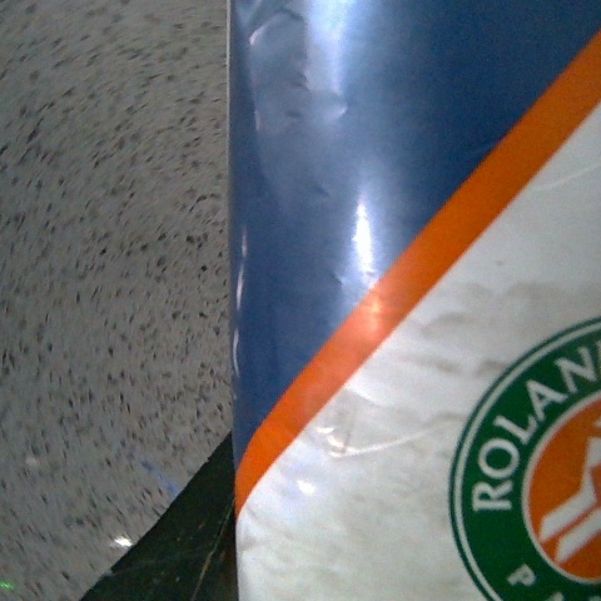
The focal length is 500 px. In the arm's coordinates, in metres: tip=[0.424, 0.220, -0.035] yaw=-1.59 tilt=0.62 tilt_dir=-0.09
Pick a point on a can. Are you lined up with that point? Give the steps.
Can: pixel (465, 175)
Where the gripper would land, going straight down: (341, 418)
Error right in the image ~ 0.006 m
Error up in the image ~ 0.032 m
Image right, in the arm's axes = (cos(yaw), sin(yaw)) = (cos(-1.59), sin(-1.59)) = (-0.019, -1.000)
Image up, in the arm's axes = (-sin(yaw), cos(yaw)) = (1.000, -0.019)
Move = error right * image right + error up * image up = 0.006 * (-0.019, -1.000) + 0.032 * (1.000, -0.019) = (0.032, -0.007) m
New position = tip + move = (0.424, 0.220) + (0.032, -0.007) = (0.456, 0.213) m
Distance to move = sqrt(0.032**2 + (-0.007)**2) = 0.033 m
Lined up (within 0.02 m)? 0.033 >= 0.02, so no
